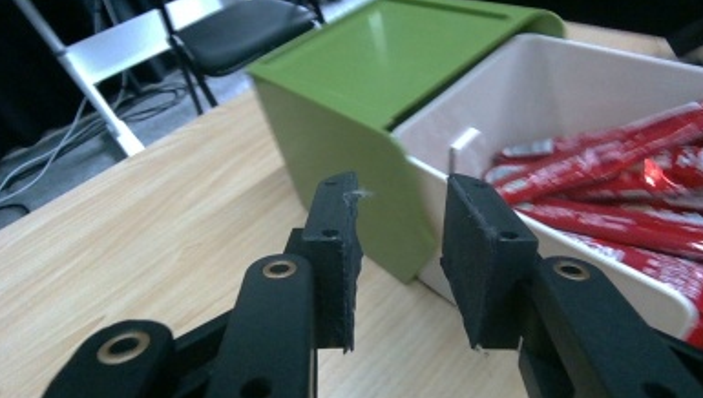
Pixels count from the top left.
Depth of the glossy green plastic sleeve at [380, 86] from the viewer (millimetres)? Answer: 211 mm
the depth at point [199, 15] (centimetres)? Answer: 177.2 cm
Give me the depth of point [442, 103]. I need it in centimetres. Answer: 20.9 cm
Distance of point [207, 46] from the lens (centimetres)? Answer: 109.5 cm
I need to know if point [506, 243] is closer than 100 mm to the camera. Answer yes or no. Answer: yes
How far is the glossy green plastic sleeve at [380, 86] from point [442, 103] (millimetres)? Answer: 34 mm
